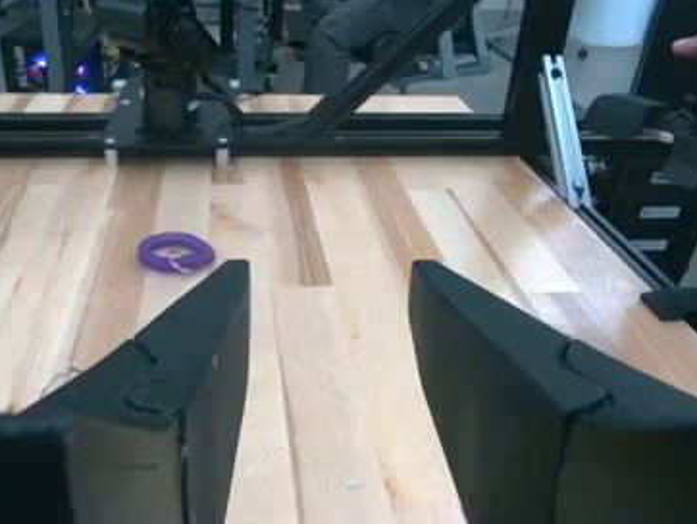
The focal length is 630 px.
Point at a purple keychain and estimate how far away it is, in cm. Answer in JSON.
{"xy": [172, 253], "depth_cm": 46.8}
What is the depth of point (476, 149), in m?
0.649
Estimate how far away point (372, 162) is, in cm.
63.0
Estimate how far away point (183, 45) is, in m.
0.562
